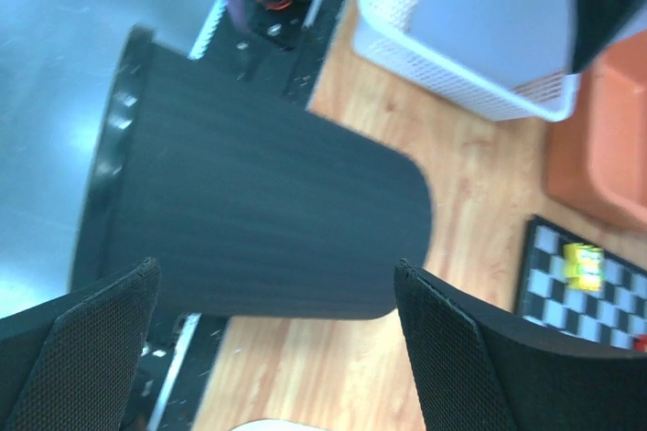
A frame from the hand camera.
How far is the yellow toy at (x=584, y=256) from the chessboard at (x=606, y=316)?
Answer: 0.109 metres
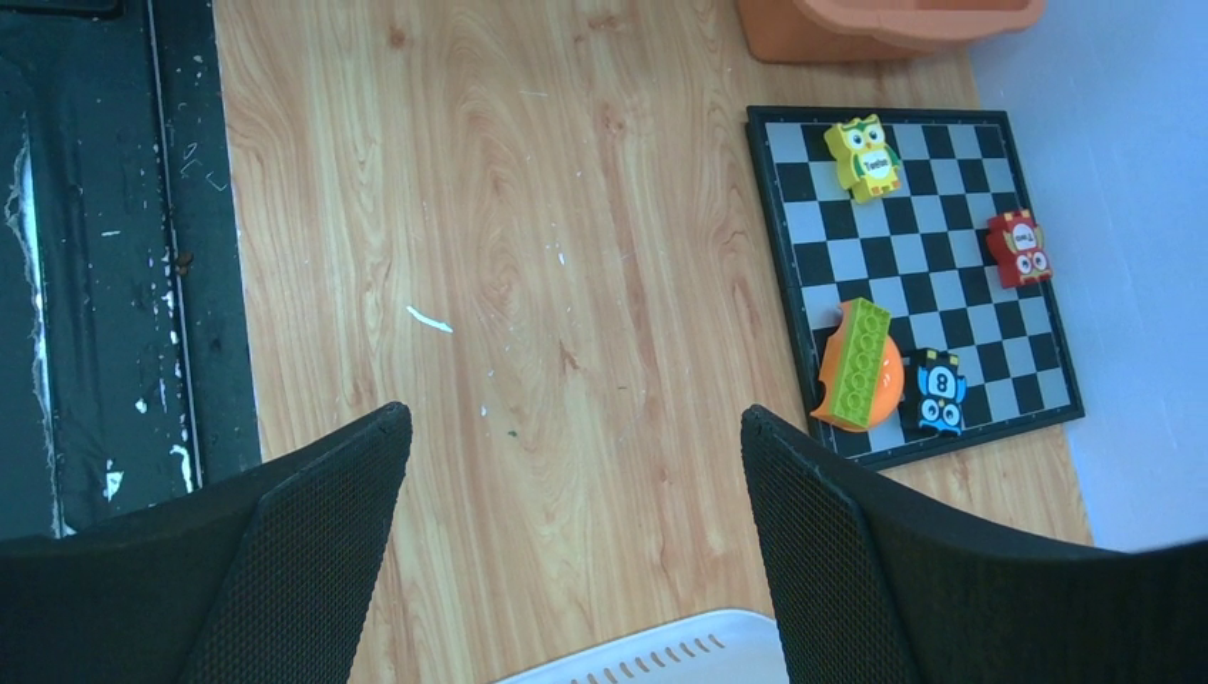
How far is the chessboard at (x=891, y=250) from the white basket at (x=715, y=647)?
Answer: 0.361 metres
